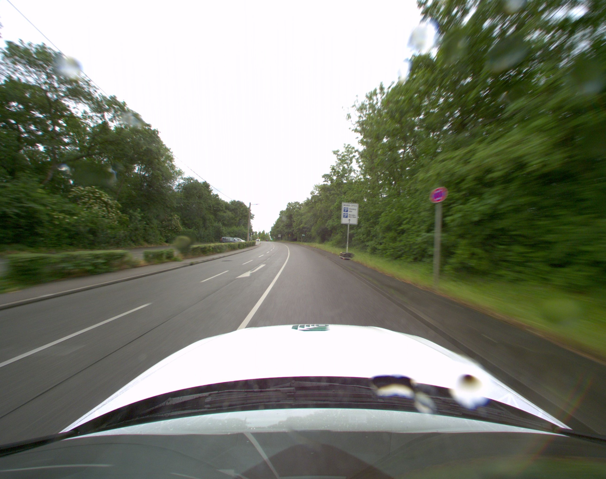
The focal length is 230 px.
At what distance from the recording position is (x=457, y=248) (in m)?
7.92

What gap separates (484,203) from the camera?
784 cm

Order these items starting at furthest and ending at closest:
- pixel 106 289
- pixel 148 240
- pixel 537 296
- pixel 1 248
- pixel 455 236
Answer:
pixel 148 240 > pixel 1 248 > pixel 455 236 > pixel 106 289 > pixel 537 296

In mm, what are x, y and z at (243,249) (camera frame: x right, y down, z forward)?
(-9087, 1591, 32044)

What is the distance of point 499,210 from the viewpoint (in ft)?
23.8

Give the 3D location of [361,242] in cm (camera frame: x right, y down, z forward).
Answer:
(599, 48, 2487)

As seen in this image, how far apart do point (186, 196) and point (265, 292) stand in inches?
2042

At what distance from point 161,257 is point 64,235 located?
1395 cm

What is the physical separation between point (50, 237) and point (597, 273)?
31397 millimetres

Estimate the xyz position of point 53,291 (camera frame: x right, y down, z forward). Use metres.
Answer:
(-7.33, 1.51, 6.54)

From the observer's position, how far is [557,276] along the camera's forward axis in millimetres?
5721

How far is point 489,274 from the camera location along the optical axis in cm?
773

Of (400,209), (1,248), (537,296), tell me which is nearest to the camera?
(537,296)

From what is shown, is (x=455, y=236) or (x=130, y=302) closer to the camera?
(x=130, y=302)

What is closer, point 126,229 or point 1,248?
point 1,248

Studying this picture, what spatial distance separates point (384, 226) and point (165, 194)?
36252 millimetres

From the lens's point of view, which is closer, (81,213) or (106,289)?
(106,289)

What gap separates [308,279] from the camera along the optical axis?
8.77 m

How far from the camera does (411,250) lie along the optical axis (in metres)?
12.8

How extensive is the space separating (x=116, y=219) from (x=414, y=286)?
3284cm

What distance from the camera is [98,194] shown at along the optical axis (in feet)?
79.6

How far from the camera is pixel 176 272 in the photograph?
11.0m

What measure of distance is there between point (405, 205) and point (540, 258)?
7057mm
